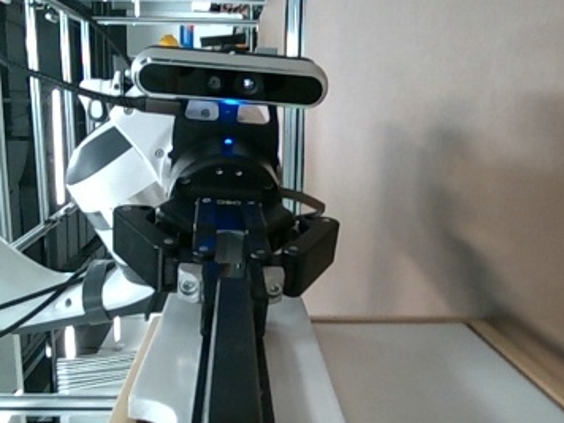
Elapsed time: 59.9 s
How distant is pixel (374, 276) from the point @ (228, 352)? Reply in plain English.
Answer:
Approximately 51.0cm.
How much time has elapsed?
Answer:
The elapsed time is 59.9 s.
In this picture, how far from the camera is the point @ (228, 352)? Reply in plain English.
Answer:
Depth: 17.3cm.
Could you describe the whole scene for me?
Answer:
A white and black robot arm with a camera mounted on it faces the viewer, with a black gripper and a long dark bar in front of it. Behind it on the left are metal frame rails, cables and bright lights. On the right there is a plain beige wall with a shadow on it, above a pale flat surface with a wooden edge.
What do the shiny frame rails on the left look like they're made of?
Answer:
They look like they're made of metal.
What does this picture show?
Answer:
It shows a white and black robot arm with a camera and gripper, beside a beige wall and a pale work surface.
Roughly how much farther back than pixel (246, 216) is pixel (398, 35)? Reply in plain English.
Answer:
Roughly 30.3cm.
